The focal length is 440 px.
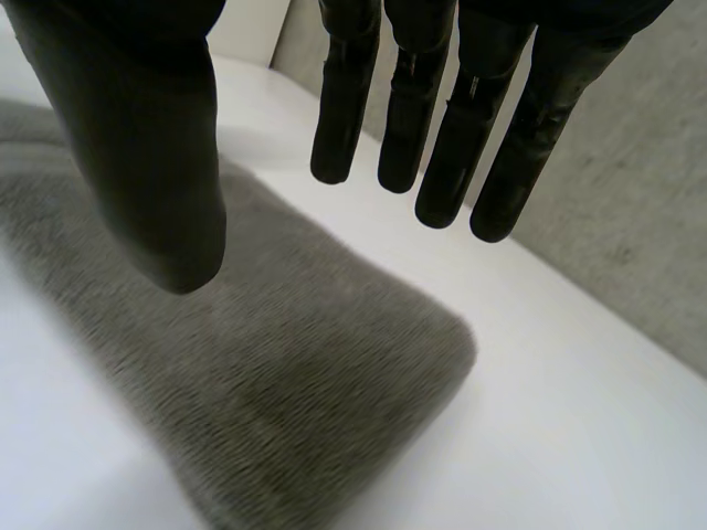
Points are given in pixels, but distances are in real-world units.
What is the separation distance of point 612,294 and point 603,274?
3.0 cm

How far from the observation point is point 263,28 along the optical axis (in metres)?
0.88

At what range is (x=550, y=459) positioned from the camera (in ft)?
1.00

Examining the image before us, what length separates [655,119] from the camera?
54.6 centimetres

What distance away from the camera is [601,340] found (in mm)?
511

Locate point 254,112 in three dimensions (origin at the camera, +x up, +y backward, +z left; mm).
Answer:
(223, -647, 142)

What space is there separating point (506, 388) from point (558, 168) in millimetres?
401

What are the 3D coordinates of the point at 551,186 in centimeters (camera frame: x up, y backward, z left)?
(11.1, -63.7, -29.7)

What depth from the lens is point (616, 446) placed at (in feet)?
1.16

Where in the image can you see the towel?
(277, 377)

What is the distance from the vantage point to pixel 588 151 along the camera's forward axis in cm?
60.0

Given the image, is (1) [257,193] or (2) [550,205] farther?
(2) [550,205]

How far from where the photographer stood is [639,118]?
558 millimetres

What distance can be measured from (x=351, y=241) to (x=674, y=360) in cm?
46.1

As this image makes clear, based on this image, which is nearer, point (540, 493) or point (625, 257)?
point (540, 493)

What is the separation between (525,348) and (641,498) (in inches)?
5.73

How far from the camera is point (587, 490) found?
0.969ft
